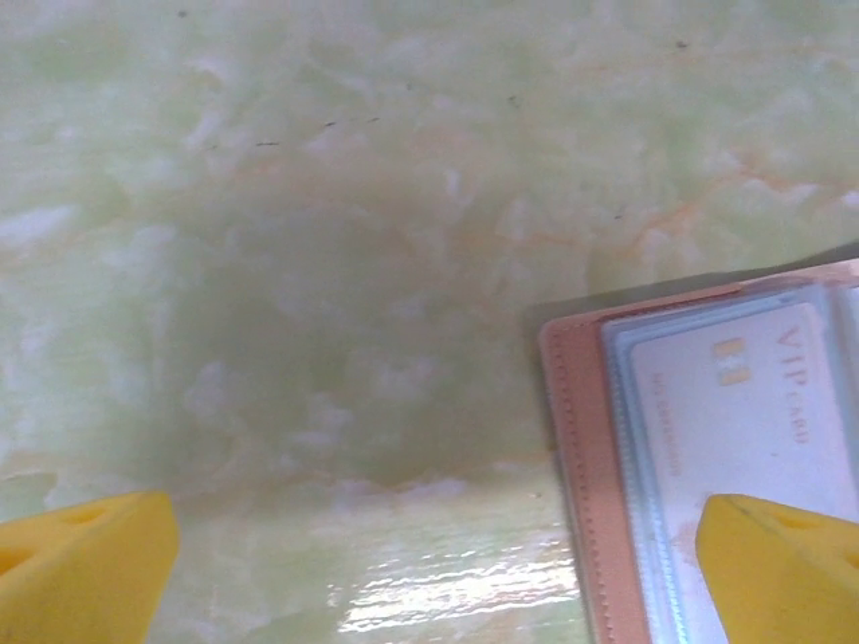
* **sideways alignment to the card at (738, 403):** 8.2 cm to the right
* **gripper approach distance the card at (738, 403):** 4.6 cm
